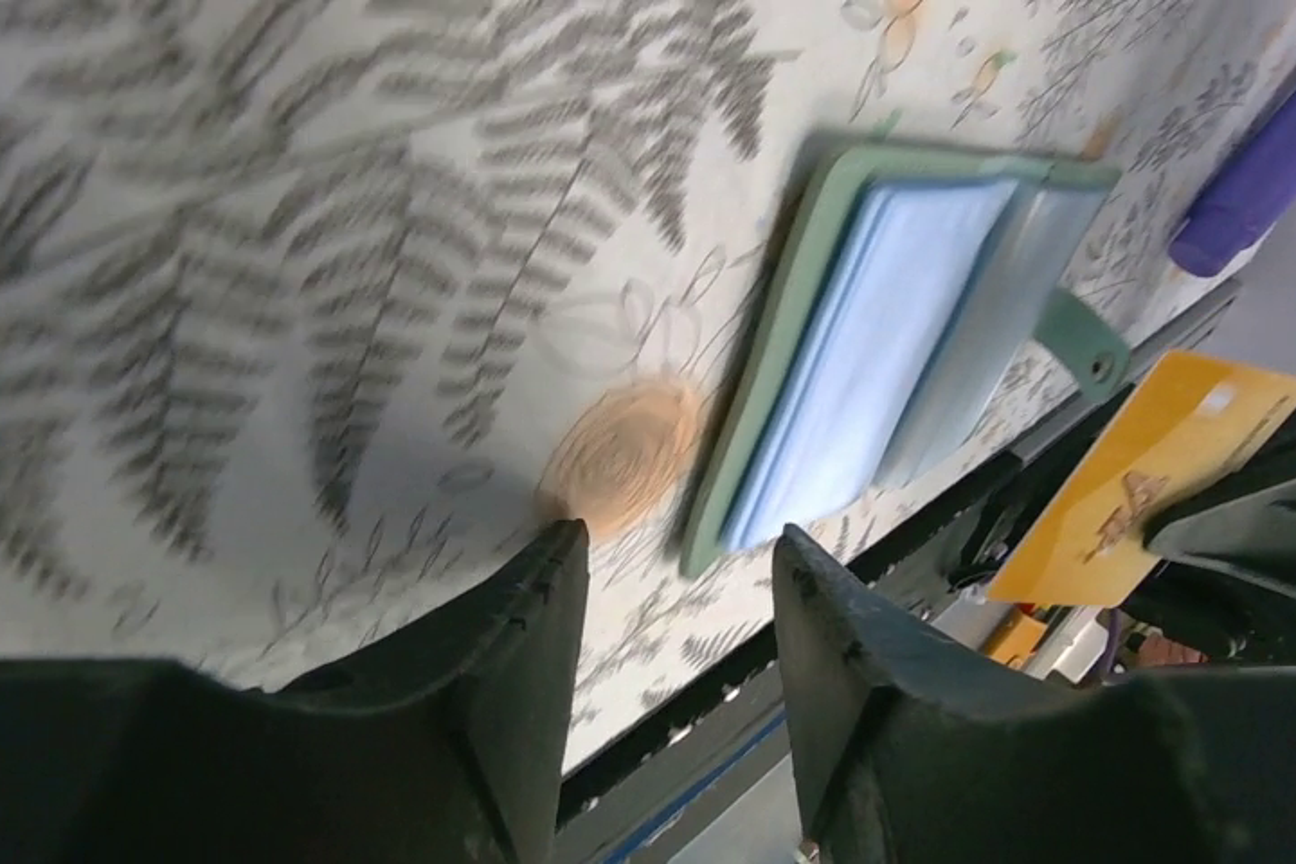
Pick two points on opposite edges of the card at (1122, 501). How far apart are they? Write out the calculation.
Actual size ≈ 8.6 cm
Edges: (1030, 606), (1245, 364)
Size in the image = sqrt((1245 - 1030)^2 + (606 - 364)^2) = 324 px
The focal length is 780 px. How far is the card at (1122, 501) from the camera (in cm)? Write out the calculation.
Distance = focal length * actual size / size in the image = 780 * 8.6 / 324 = 20.7 cm
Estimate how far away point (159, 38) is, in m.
0.065
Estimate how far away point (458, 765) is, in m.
0.064
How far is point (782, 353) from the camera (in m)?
0.161
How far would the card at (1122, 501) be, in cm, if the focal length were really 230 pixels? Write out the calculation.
Distance = focal length * actual size / size in the image = 230 * 8.6 / 324 = 6.1 cm
